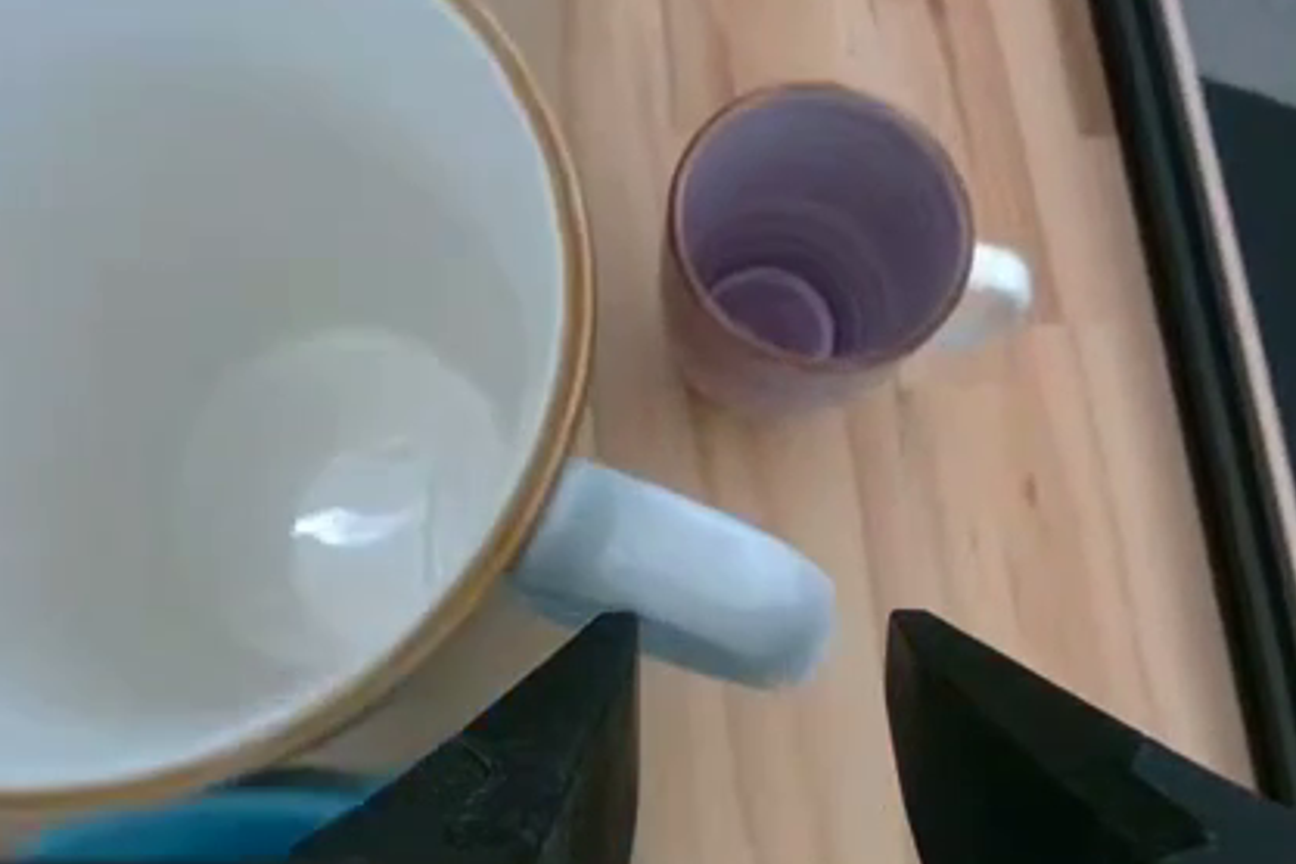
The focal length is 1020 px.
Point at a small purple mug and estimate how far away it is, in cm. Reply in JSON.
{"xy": [828, 271], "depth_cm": 36.0}
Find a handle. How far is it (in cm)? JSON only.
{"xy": [992, 303], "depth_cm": 30.7}
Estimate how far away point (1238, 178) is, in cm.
132.0
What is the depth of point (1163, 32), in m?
0.406
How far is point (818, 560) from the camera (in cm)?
36.7
